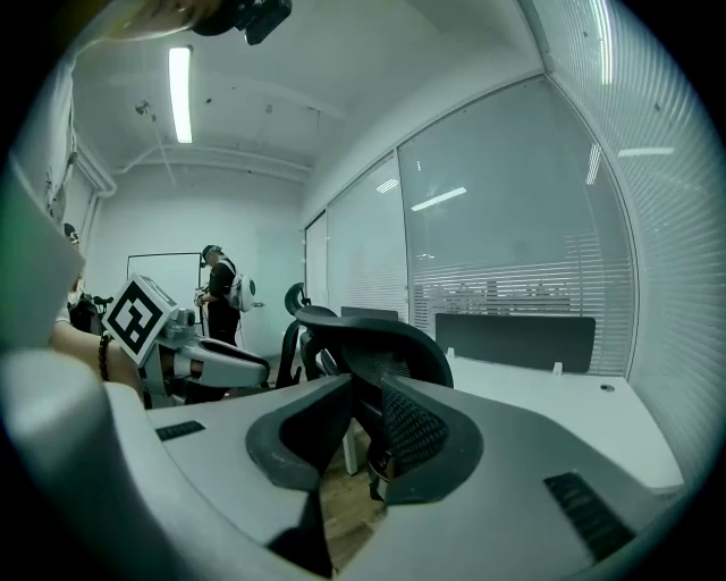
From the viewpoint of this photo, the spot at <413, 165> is 1.10 m away.
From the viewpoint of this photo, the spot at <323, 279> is 2.29 m away.
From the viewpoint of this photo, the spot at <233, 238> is 2.33 m away.
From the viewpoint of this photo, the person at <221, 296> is 1.23 m away.
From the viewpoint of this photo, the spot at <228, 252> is 2.29 m away.
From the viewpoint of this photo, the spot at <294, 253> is 2.89 m away.
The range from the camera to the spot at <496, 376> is 0.69 m.
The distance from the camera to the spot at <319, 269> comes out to 2.40 m.
